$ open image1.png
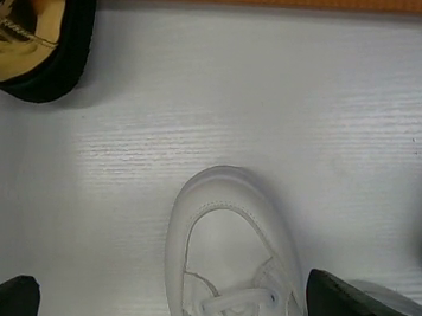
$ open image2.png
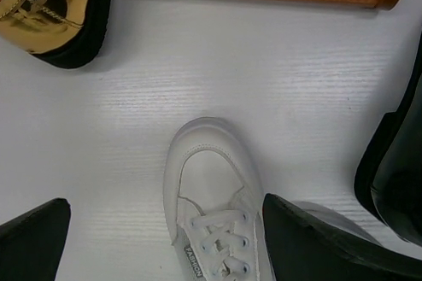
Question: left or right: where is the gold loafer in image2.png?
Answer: left

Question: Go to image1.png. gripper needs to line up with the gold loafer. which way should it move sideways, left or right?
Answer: left

